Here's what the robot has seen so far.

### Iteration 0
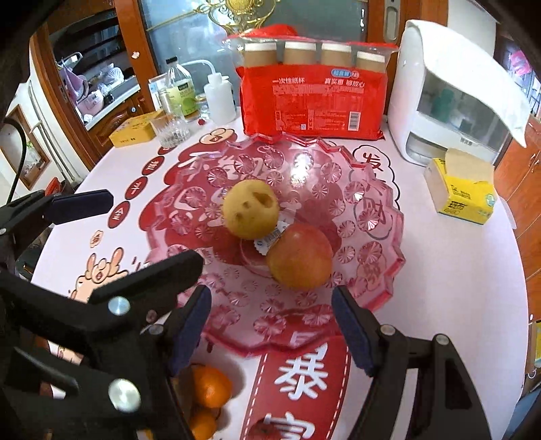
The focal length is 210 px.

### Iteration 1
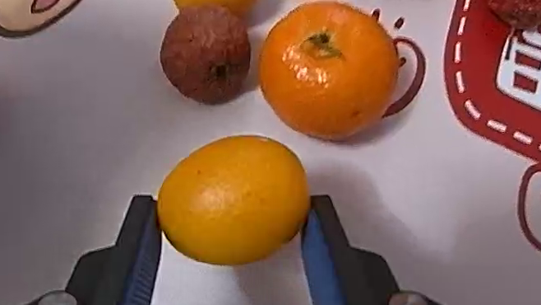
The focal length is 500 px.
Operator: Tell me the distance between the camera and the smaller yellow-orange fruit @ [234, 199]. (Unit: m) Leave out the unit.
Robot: 0.103
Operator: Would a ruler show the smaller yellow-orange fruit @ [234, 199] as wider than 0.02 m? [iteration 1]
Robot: yes
